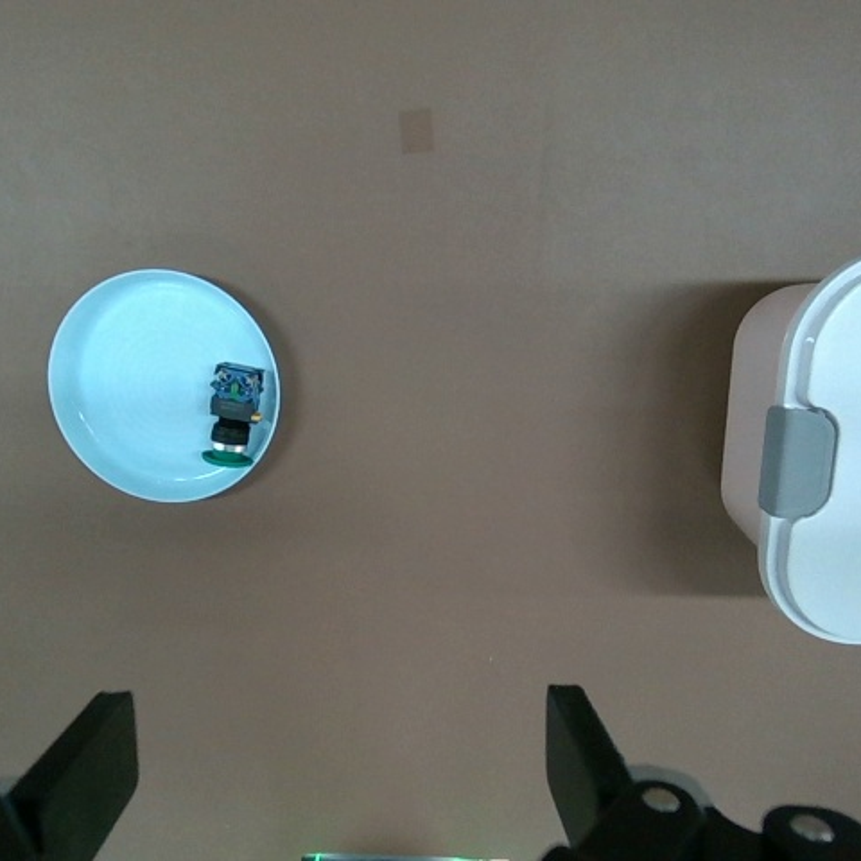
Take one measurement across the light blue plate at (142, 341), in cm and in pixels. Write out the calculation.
True span ≈ 18.5 cm
Opposite edges: (164, 269), (164, 501)
Span in pixels = 501 - 269 = 232 px
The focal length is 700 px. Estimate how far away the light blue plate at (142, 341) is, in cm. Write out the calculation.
Depth = focal length * true span / span in pixels = 700 * 18.5 / 232 = 55.8 cm
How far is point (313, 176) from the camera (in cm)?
52.1
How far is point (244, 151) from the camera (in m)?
0.519
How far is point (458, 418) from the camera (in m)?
0.556
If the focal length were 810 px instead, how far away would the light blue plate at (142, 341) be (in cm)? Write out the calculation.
Depth = focal length * true span / span in pixels = 810 * 18.5 / 232 = 64.6 cm
